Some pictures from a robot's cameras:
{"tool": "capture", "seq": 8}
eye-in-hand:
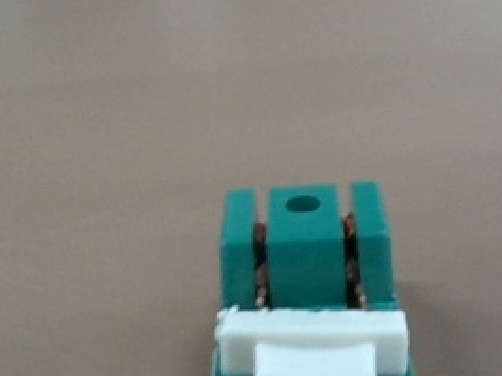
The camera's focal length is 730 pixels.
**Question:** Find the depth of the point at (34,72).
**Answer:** 44.9 cm.

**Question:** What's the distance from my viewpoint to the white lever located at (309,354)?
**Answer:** 13.7 cm.

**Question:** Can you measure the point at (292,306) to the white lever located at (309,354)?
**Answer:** 3.5 cm.

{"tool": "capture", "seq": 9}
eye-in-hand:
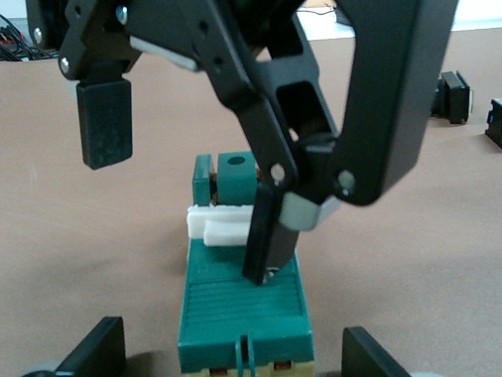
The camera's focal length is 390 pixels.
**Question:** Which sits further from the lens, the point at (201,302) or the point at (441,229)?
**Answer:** The point at (441,229).

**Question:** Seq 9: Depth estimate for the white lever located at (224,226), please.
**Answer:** 14.9 cm.

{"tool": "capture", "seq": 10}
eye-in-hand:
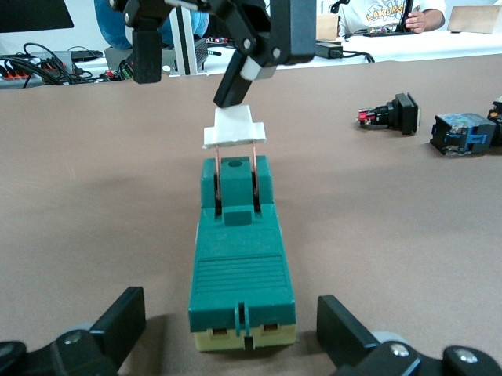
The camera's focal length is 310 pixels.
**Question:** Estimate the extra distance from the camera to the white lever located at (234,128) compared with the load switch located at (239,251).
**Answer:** 5.6 cm.

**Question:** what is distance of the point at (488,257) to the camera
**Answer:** 17.3 cm.

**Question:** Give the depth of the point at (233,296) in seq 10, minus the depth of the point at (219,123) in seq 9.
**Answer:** -23.8 cm.

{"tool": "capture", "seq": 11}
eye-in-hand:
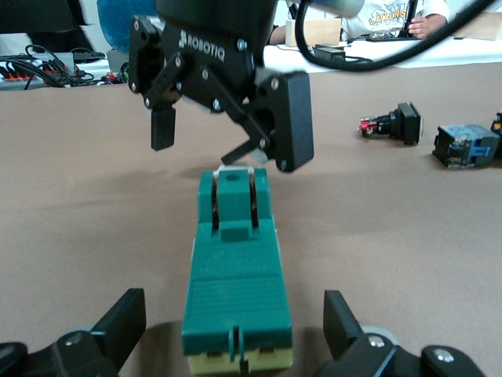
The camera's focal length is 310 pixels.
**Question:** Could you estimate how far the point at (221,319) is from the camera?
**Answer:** 11.8 cm.

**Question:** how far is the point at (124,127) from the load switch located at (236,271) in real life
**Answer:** 33.9 cm.

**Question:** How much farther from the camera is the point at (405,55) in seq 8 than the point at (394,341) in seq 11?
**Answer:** 28.8 cm.

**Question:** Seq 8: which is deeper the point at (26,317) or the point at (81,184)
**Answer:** The point at (81,184).

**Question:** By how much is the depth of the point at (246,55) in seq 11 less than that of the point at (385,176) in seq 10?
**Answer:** 7.6 cm.

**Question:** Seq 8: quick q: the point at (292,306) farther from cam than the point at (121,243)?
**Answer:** No.

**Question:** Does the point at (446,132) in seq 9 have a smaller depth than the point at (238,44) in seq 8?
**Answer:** Yes.

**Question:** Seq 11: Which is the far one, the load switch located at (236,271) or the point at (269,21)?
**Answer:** The point at (269,21).

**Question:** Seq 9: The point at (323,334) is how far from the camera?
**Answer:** 15.2 cm.

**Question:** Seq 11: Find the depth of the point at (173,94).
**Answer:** 23.6 cm.

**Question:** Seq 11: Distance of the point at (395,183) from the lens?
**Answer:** 26.2 cm.

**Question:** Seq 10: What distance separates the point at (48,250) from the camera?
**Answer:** 19.6 cm.

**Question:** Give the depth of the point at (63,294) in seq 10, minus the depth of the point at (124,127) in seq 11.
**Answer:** -24.3 cm.

